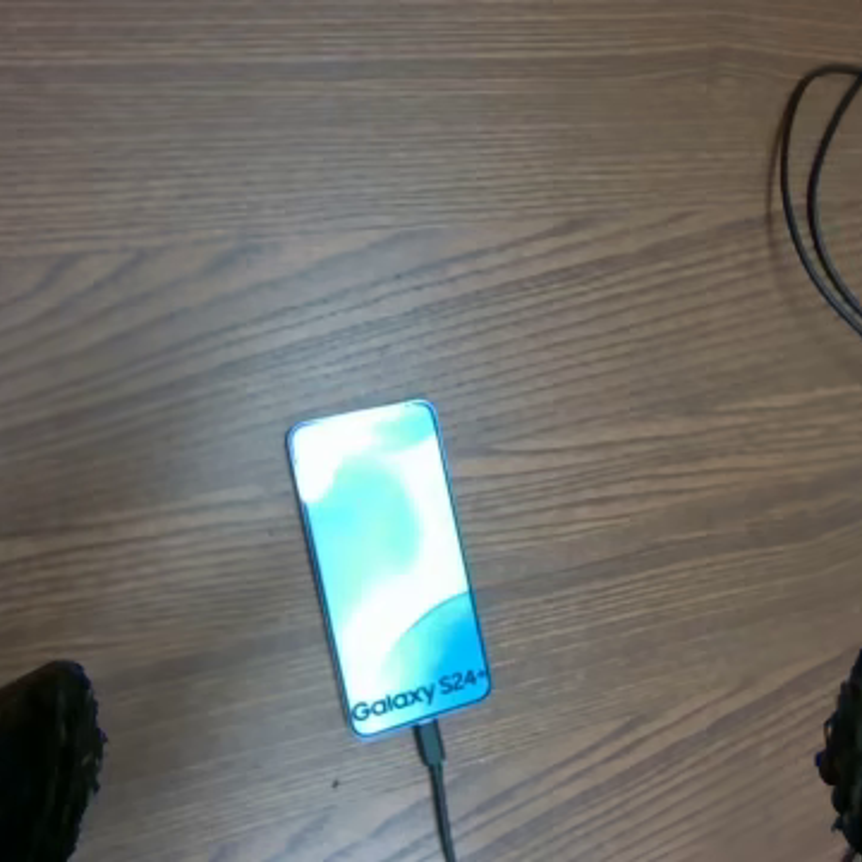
<question>Left or right of the gripper: the phone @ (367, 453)?</question>
<answer>left</answer>
